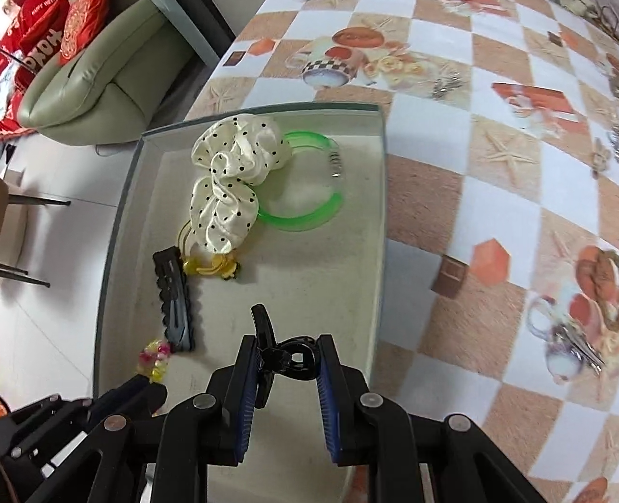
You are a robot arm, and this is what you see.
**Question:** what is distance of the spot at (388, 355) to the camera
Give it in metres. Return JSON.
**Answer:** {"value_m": 0.177}

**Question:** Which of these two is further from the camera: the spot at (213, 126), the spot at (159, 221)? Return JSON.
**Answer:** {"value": "spot at (159, 221)"}

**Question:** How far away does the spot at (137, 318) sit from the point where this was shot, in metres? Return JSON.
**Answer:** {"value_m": 0.220}

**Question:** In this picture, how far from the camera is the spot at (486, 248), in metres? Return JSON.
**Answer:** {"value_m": 0.176}

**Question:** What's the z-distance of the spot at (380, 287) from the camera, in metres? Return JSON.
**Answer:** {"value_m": 0.156}

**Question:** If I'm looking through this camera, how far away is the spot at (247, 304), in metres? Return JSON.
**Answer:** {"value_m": 0.199}

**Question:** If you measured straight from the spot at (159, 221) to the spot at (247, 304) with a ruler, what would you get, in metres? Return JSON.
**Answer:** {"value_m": 0.117}

